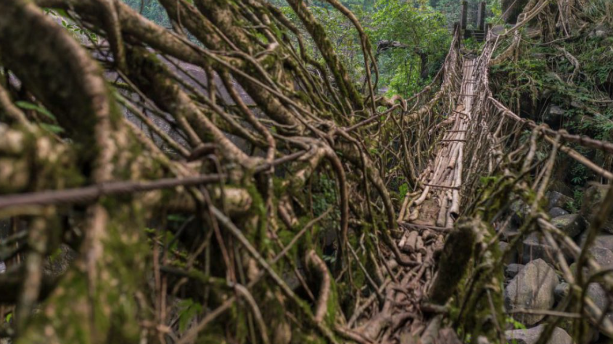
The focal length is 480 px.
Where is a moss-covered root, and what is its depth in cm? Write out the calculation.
Pixel: (454, 260)
Edge pixels: (436, 303), (471, 219)
Span in the image = √((471 - 436)² + (303 - 219)²) = 91 px
Physical span ≈ 65.2 cm
Depth = focal length × physical span / span in the image = 480 × 65.2 / 91 = 343.9 cm
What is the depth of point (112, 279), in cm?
207.5
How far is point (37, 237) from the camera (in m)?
1.954
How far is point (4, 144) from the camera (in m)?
1.989
